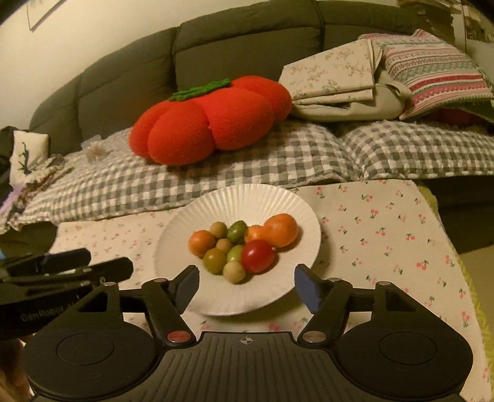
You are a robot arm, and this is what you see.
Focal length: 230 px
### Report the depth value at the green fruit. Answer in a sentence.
The green fruit sits about 26.6 cm away.

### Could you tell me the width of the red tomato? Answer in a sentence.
My estimate is 3.9 cm.

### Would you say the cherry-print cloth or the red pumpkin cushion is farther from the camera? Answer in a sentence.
The red pumpkin cushion is further.

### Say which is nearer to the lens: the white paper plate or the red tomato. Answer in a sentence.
The red tomato is nearer.

